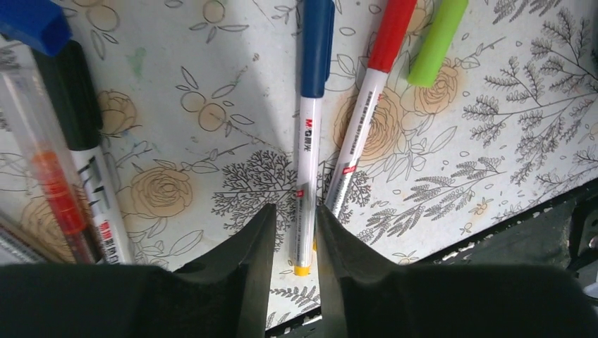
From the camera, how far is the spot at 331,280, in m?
Approximately 0.077 m.
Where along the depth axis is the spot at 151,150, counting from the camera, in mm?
Approximately 131 mm.
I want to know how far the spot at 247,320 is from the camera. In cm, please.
Approximately 7.1 cm.
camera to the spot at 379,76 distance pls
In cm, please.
Approximately 13.6 cm.
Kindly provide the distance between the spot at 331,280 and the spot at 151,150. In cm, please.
Approximately 9.8 cm.
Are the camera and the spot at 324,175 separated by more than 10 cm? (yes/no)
Yes.
